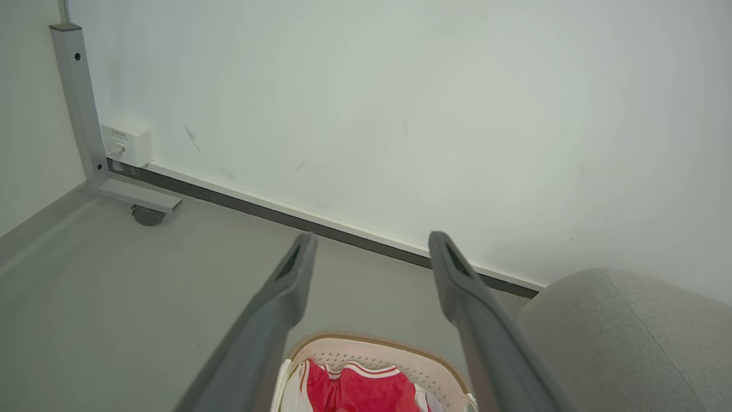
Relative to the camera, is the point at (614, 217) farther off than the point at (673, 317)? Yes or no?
yes
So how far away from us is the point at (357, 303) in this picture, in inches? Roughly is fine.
Somewhere near 27in.
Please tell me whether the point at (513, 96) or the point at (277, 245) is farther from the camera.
The point at (277, 245) sits farther back.
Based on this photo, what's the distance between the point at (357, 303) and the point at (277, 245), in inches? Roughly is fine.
Somewhere around 10in.
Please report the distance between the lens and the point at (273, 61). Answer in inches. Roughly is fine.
About 22in.
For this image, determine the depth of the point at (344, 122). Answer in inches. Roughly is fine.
About 25in.
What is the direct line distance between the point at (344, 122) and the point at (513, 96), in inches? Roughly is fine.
About 14in apart.
